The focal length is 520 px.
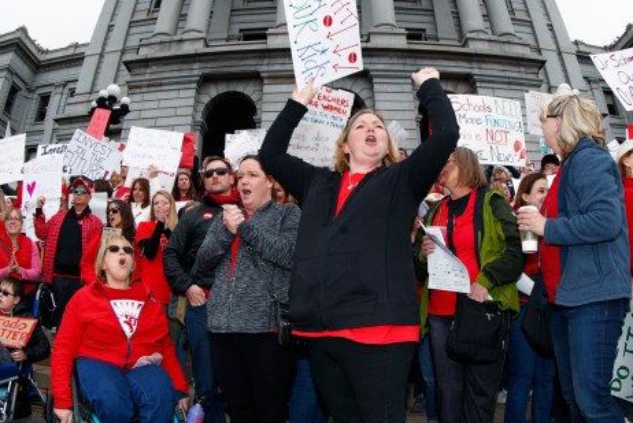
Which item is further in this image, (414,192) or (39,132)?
(39,132)

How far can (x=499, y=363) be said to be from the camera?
3519 millimetres

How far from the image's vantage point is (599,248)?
2878 millimetres

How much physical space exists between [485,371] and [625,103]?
4.47 metres

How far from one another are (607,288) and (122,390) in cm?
314

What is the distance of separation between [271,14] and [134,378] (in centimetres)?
2496

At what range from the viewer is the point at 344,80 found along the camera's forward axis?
66.7 ft

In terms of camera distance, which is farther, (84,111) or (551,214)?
(84,111)

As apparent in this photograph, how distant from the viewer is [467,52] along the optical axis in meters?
20.1

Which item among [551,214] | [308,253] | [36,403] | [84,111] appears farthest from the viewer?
[84,111]

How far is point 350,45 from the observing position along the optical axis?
5142 mm

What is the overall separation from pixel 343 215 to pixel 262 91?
60.0 ft

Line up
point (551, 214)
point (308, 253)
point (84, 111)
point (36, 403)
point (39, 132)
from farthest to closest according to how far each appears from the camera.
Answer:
1. point (39, 132)
2. point (84, 111)
3. point (36, 403)
4. point (551, 214)
5. point (308, 253)

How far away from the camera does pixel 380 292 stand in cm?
254

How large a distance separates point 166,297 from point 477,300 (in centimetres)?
321

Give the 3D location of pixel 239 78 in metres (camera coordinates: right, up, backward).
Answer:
(-3.03, 5.31, -20.77)

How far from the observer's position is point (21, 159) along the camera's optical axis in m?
9.32

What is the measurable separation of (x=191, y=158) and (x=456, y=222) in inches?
337

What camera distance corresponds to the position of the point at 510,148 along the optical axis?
27.4 ft

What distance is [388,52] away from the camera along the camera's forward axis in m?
20.0

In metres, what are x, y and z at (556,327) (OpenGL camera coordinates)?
(1.52, -0.73, -3.17)

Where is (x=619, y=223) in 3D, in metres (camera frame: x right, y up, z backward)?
(1.68, -0.07, -2.75)
